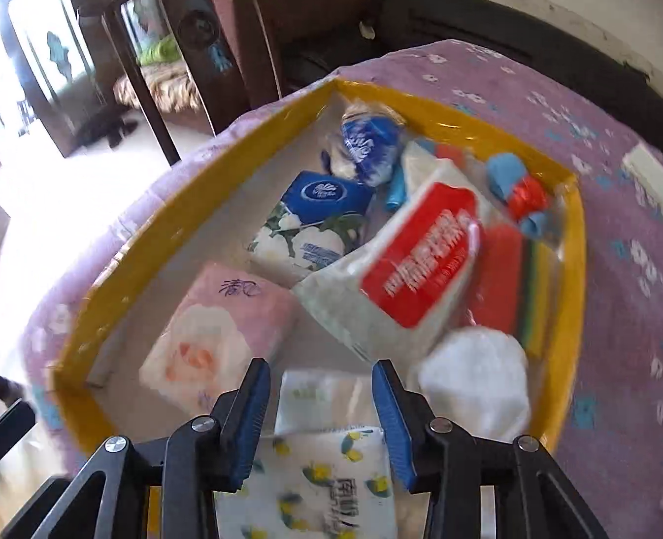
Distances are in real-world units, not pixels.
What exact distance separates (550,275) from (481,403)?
0.099 meters

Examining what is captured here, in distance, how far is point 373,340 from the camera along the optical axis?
0.408 feet

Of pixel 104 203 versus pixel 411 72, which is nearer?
pixel 411 72

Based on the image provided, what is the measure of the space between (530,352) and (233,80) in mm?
775

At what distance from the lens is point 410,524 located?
94 millimetres

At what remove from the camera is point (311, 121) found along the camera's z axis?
0.728 feet

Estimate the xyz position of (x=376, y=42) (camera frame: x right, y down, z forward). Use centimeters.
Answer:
(22.0, -107.4, 112.0)

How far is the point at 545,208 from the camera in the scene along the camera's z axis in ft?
0.564

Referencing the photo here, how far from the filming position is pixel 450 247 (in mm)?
129

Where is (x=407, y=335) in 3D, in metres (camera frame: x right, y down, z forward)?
(0.033, 0.028, 0.126)

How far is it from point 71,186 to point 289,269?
95.52 inches

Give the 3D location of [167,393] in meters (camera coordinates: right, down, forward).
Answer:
(-0.069, 0.052, 0.107)

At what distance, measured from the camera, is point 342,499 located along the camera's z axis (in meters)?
0.088

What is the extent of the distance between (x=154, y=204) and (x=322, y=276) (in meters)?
0.156

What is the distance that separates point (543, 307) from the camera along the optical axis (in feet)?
0.462

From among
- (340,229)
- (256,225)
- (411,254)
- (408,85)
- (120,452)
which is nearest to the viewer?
(120,452)

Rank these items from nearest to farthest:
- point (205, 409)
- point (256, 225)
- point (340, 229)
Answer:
point (205, 409), point (340, 229), point (256, 225)

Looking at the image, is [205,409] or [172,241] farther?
[172,241]

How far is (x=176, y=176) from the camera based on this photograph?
0.214 meters

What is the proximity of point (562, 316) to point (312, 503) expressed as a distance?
162 millimetres

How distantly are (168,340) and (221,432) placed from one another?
64 millimetres

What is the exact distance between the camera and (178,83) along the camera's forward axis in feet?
4.244
